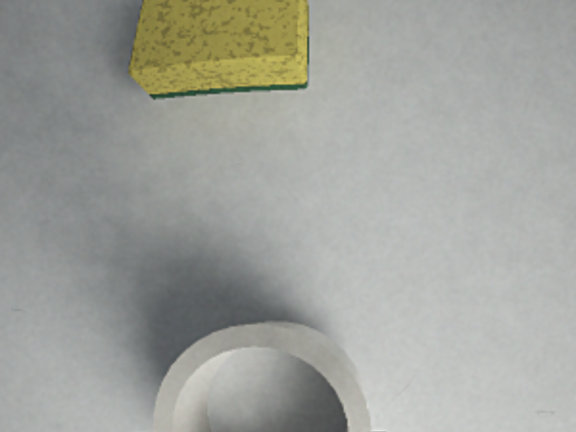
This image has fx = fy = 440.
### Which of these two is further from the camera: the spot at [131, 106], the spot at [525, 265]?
The spot at [131, 106].

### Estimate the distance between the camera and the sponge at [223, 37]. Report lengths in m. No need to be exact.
About 0.22m.

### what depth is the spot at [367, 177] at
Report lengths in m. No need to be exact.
About 0.23m.

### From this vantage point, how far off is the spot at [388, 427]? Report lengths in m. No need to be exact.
About 0.20m.

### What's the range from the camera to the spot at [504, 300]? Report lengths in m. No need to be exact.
About 0.21m.

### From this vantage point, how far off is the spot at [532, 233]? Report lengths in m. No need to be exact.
About 0.21m.

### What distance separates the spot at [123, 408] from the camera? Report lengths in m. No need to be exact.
About 0.22m.

